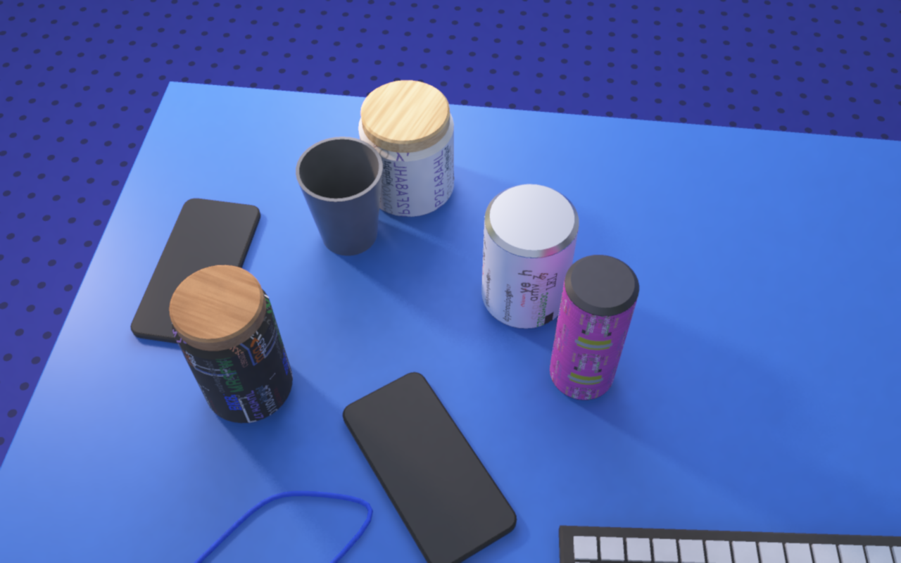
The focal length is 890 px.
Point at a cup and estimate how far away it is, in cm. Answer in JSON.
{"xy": [341, 179], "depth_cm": 80.9}
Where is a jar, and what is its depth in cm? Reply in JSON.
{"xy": [410, 146], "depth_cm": 76.1}
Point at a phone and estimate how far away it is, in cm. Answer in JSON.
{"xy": [191, 252], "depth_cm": 80.8}
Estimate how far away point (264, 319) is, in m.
0.644
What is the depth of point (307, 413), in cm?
72.4
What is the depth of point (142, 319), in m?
0.767
